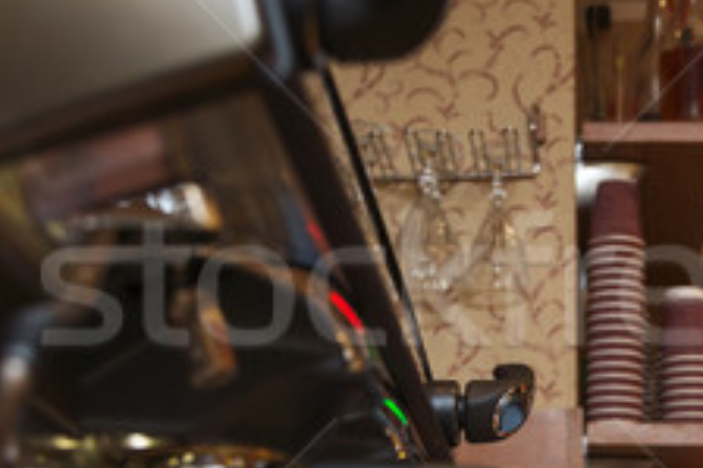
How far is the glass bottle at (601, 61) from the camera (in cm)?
313.7
